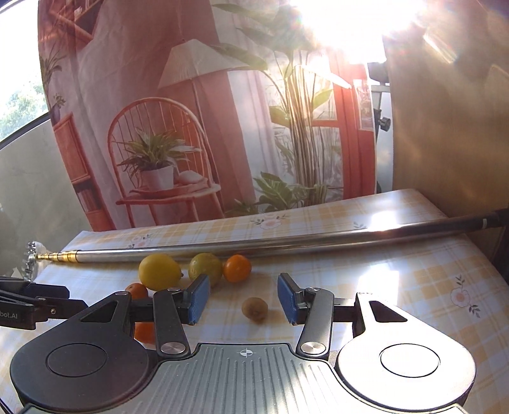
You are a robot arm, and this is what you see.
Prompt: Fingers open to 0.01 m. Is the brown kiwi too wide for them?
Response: yes

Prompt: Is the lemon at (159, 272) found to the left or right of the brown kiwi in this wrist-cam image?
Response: left

